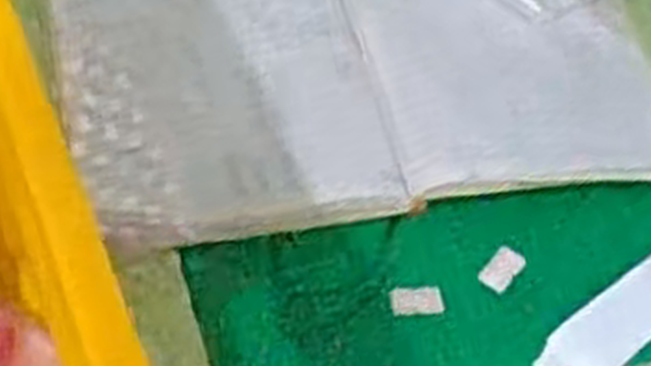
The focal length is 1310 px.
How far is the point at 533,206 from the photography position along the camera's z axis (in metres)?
0.564

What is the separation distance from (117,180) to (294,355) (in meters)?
0.107

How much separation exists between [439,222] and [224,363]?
0.112 metres

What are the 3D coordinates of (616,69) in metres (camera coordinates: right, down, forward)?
(0.134, -0.052, 0.603)

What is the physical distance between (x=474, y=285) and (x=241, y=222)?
0.328 feet

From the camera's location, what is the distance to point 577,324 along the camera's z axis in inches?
20.82

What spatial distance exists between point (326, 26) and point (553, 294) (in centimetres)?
17.2

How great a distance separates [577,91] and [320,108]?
0.381 feet

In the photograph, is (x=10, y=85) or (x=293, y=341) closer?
(x=10, y=85)

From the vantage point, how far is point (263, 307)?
530mm

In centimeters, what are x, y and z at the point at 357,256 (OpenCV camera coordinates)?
(1.4, 3.1, 54.7)

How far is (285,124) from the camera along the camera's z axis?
584 millimetres

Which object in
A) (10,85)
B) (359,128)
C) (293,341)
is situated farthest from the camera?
(359,128)

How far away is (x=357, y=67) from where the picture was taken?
1.993 ft

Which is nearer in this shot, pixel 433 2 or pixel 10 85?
pixel 10 85

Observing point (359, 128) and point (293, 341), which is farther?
point (359, 128)

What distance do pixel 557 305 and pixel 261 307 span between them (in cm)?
12.1

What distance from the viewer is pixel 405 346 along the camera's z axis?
1.711 feet

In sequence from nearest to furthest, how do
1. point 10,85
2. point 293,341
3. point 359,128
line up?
point 10,85 < point 293,341 < point 359,128

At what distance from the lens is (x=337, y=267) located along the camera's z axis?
0.544 metres

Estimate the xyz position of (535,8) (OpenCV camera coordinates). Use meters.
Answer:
(0.100, -0.083, 0.626)

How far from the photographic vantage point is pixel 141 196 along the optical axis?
540 millimetres

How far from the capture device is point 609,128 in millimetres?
576
